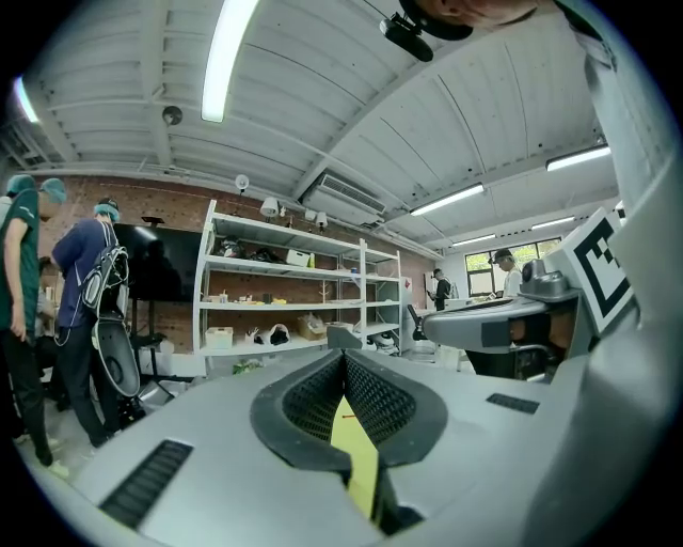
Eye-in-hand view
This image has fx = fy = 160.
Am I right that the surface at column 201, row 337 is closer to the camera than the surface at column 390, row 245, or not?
Yes.

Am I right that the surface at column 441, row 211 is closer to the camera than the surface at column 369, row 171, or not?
No.

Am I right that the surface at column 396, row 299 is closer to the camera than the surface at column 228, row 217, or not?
No.

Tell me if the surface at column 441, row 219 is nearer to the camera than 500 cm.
Yes.

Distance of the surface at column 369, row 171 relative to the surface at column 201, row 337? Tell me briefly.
Close to 328 cm.

